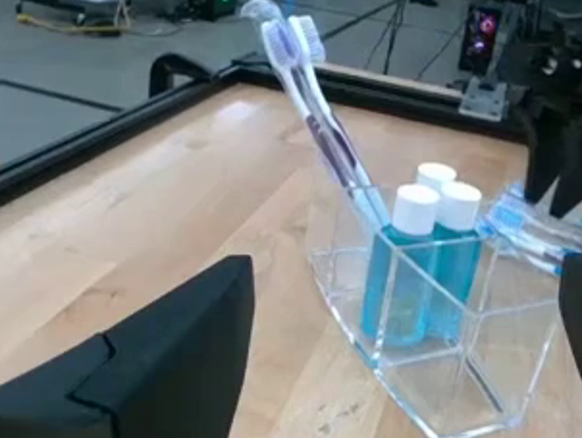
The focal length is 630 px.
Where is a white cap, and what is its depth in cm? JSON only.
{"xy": [415, 207], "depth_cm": 32.6}
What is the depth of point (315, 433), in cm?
28.8
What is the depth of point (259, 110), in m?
0.673
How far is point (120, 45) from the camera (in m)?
3.374
